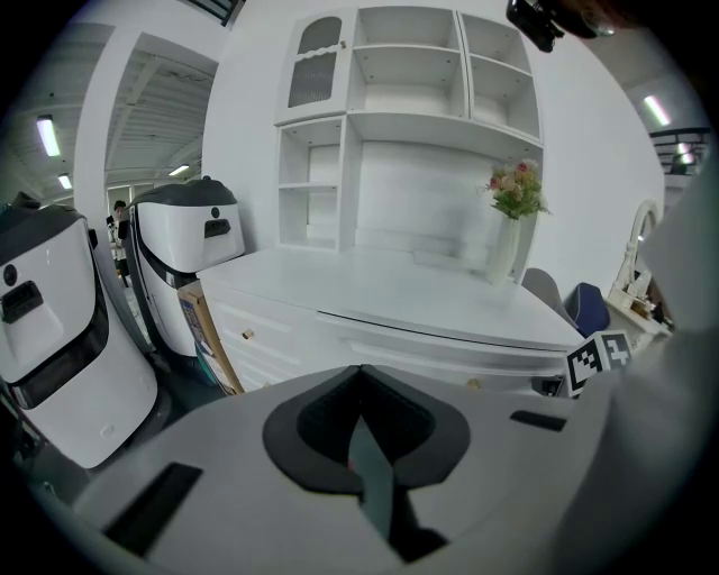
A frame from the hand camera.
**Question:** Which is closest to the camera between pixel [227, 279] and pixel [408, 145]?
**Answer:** Pixel [227, 279]

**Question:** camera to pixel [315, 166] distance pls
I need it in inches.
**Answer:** ~29.2 inches

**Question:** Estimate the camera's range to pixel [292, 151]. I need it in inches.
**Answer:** ~23.3 inches

